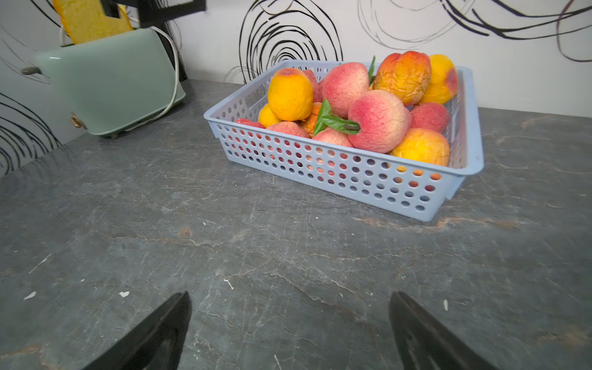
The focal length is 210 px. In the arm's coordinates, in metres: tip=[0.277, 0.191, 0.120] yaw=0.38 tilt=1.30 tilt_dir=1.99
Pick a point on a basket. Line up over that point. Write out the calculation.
Basket: pixel (405, 187)
Spot straight below the gripper: (310, 357)
Offset right in the picture ≈ 0.114 m
Offset up in the picture ≈ 0.126 m
Picture right, in the arm's axes = (cos(yaw), sin(yaw)) = (cos(0.38), sin(0.38)) = (0.929, 0.371)
Picture up, in the arm's axes = (-sin(yaw), cos(yaw)) = (-0.371, 0.929)
Move = offset right × picture right + offset up × picture up = 0.114 × (0.929, 0.371) + 0.126 × (-0.371, 0.929) = (0.059, 0.159) m
Goal = tip + move = (0.277, 0.191) + (0.059, 0.159) = (0.336, 0.350) m
Distance to move = √(0.059² + 0.159²) = 0.170 m
Lined up before the move (within 0.02 m)? 0.170 ≥ 0.02, so no
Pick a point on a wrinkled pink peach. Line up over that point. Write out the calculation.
Wrinkled pink peach: pixel (379, 111)
Spot straight below the gripper: (310, 357)
Offset right in the picture ≈ 0.094 m
Offset up in the picture ≈ 0.176 m
Picture right, in the arm's axes = (cos(yaw), sin(yaw)) = (cos(0.38), sin(0.38)) = (0.929, 0.371)
Picture up, in the arm's axes = (-sin(yaw), cos(yaw)) = (-0.371, 0.929)
Move = offset right × picture right + offset up × picture up = 0.094 × (0.929, 0.371) + 0.176 × (-0.371, 0.929) = (0.022, 0.198) m
Goal = tip + move = (0.277, 0.191) + (0.022, 0.198) = (0.299, 0.389) m
Distance to move = √(0.022² + 0.198²) = 0.199 m
Lined up before the move (within 0.02 m)? 0.199 ≥ 0.02, so no
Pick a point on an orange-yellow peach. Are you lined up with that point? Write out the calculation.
Orange-yellow peach: pixel (404, 73)
Spot straight below the gripper: (310, 357)
Offset right in the picture ≈ 0.146 m
Offset up in the picture ≈ 0.249 m
Picture right, in the arm's axes = (cos(yaw), sin(yaw)) = (cos(0.38), sin(0.38)) = (0.929, 0.371)
Picture up, in the arm's axes = (-sin(yaw), cos(yaw)) = (-0.371, 0.929)
Move = offset right × picture right + offset up × picture up = 0.146 × (0.929, 0.371) + 0.249 × (-0.371, 0.929) = (0.043, 0.285) m
Goal = tip + move = (0.277, 0.191) + (0.043, 0.285) = (0.320, 0.476) m
Distance to move = √(0.043² + 0.285²) = 0.288 m
Lined up (within 0.02 m)? 0.288 ≥ 0.02, so no
